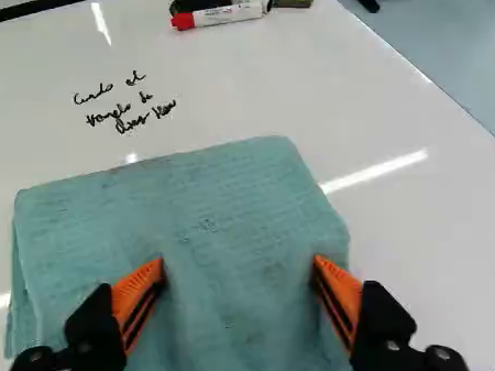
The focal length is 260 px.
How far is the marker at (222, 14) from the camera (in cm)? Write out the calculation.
True size ≈ 12.0 cm
Edges: (171, 23), (260, 8)
Size in pixels = sqrt((260 - 171)^2 + (23 - 8)^2) = 90 px
Distance from the camera = focal length * true size / size in pixels = 260 * 12.0 / 90 = 34.7 cm
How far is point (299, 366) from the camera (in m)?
0.16
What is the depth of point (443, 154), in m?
0.25
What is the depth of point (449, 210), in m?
0.22
